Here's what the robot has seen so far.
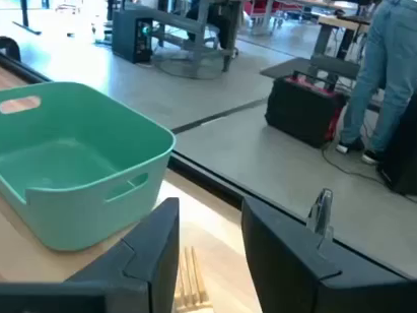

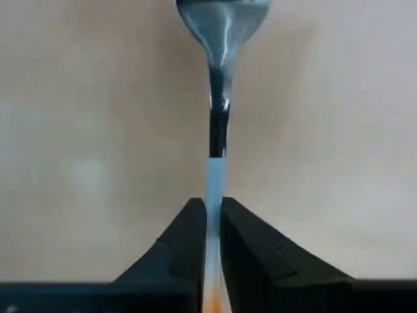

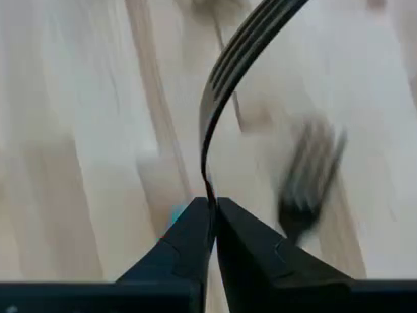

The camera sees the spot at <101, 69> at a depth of 0.6ft.
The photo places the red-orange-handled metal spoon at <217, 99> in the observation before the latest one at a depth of 0.3ft.
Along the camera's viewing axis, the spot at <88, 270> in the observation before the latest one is 0.4ft out.
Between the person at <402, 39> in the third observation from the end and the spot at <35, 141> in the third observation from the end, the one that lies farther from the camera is the person at <402, 39> in the third observation from the end.
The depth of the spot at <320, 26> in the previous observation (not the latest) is 0.4ft.
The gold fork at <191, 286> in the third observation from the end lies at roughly 0.9ft from the camera.
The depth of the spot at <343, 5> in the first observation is 10.4ft.
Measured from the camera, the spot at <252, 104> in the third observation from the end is 9.8ft away.
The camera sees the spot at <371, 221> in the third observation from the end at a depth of 6.3ft.
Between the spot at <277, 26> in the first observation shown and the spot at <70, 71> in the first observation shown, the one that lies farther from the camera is the spot at <277, 26> in the first observation shown.
